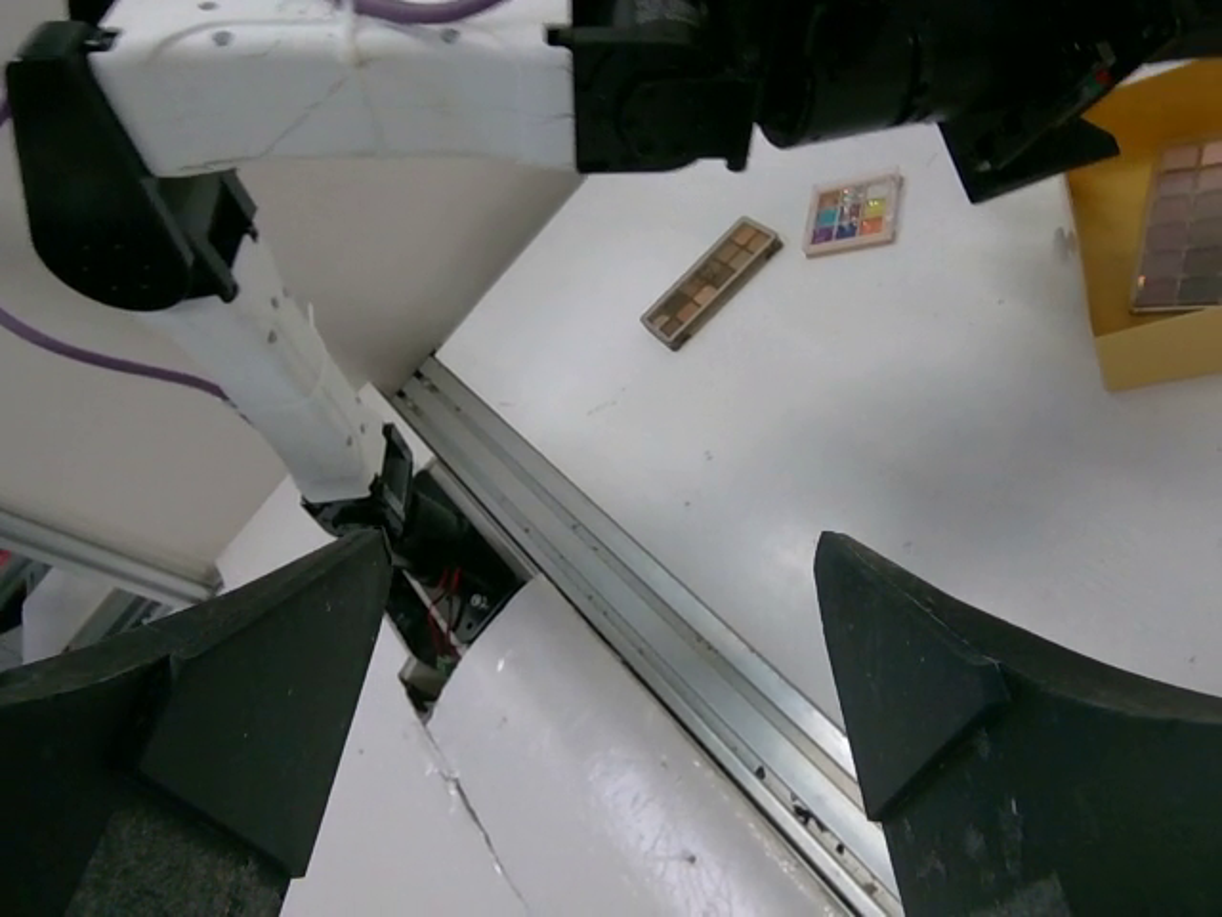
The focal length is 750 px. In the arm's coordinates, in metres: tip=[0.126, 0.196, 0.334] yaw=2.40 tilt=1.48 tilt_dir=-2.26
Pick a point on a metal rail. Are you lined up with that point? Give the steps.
Metal rail: at (631, 591)
Spot straight below the gripper: (955, 797)
Gap right in the picture ≈ -0.191 m
Gap up in the picture ≈ 0.156 m
Picture right, in the arm's axes = (cos(yaw), sin(yaw)) = (cos(2.40), sin(2.40)) = (-0.737, 0.675)
Picture up, in the arm's axes = (-sin(yaw), cos(yaw)) = (-0.675, -0.737)
Move = gap right × picture right + gap up × picture up = -0.191 × (-0.737, 0.675) + 0.156 × (-0.675, -0.737) = (0.035, -0.244) m
Target = tip + move = (0.126, 0.196) + (0.035, -0.244) = (0.161, -0.048) m
Distance to move = √(0.035² + (-0.244)²) = 0.246 m
Lined up (within 0.02 m)? 0.246 ≥ 0.02, so no
